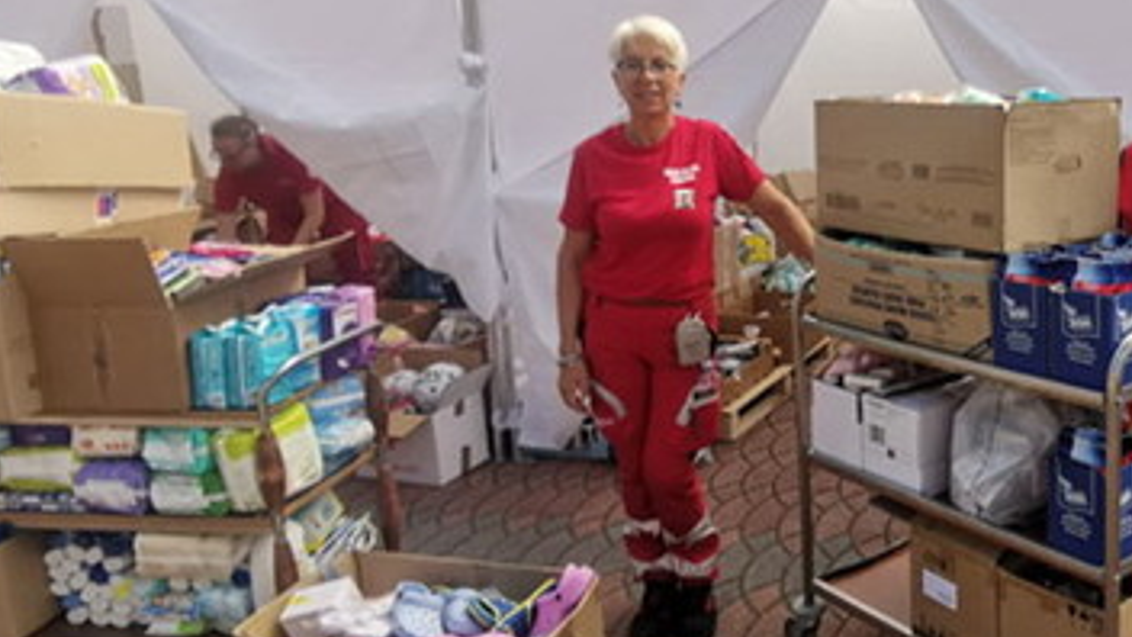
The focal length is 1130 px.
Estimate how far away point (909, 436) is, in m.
2.816
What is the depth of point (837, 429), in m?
3.020
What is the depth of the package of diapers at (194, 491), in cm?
293.4
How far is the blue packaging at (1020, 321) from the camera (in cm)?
248.4
